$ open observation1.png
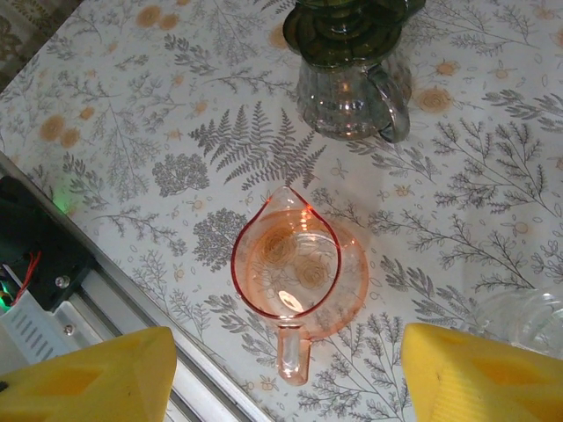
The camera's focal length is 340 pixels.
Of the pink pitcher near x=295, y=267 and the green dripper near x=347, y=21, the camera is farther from the pink pitcher.
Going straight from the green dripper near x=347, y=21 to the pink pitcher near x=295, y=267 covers 20.0 cm.
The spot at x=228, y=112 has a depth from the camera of 38.6 cm.
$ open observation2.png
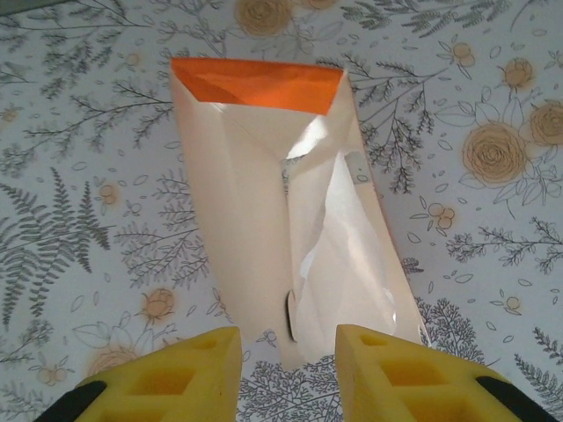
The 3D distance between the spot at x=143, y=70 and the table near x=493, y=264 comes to 26.4 cm.
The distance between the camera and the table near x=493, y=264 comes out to 21.0 cm.
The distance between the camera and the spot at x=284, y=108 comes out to 10.0 cm.
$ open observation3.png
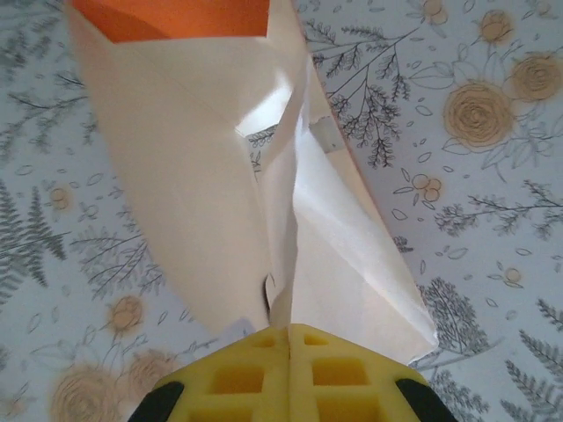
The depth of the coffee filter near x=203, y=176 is 19.7 cm.
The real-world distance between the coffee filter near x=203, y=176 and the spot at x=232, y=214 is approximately 2.8 cm.
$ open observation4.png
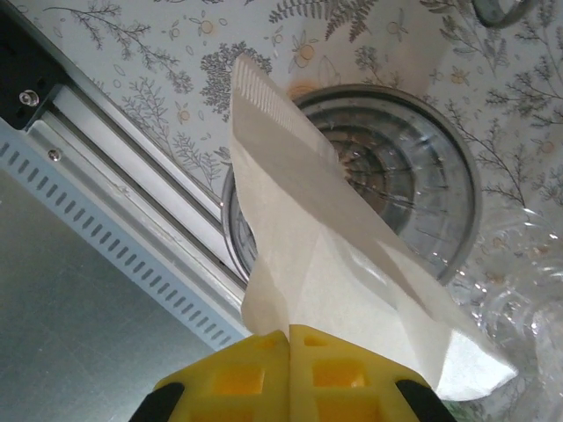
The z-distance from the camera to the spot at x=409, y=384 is 6.1 cm.
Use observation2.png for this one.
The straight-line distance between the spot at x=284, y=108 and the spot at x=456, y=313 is 17.8 cm.
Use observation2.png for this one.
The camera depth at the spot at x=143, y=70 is 23.8 cm.
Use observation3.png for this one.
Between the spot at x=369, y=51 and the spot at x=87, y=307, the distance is 22.6 cm.
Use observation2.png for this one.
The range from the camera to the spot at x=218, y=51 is 23.6 cm.
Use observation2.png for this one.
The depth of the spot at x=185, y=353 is 7.4 cm.
